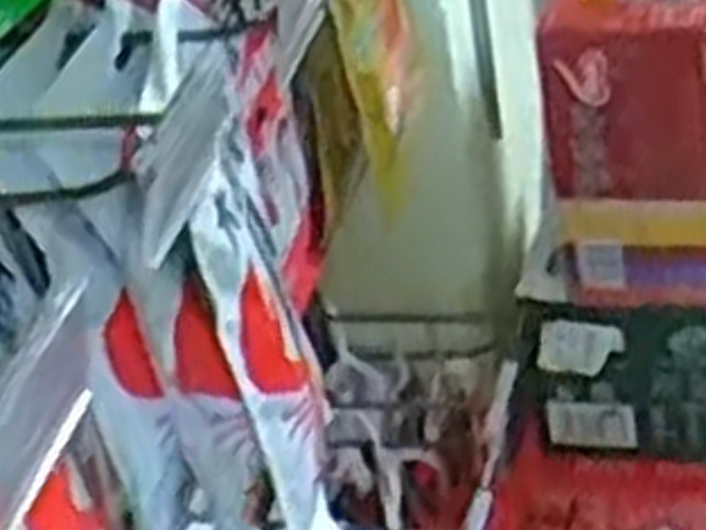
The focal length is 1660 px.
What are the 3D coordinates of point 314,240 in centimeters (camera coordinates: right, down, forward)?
(-2.0, -1.3, 89.2)

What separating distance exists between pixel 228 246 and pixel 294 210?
0.216 m

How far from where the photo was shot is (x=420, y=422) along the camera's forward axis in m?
1.000

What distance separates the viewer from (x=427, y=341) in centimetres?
101.6

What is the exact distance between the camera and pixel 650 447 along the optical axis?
1.149 meters

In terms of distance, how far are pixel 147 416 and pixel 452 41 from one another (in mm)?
456

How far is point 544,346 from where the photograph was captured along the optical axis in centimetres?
111.2

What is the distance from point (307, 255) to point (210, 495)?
0.189 m

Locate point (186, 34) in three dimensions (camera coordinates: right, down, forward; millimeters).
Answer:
(-62, -86, 634)

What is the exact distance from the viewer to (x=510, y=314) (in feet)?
3.591

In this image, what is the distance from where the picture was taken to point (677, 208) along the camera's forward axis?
3.347ft

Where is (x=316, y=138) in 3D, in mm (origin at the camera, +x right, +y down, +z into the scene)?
(-18, -65, 869)

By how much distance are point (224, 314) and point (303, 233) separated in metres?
0.233

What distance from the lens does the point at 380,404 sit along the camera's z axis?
3.225 feet

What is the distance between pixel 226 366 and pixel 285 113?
19.6 centimetres

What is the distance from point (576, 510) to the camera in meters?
1.180

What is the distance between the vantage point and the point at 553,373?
43.98 inches

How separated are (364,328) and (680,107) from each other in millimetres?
231
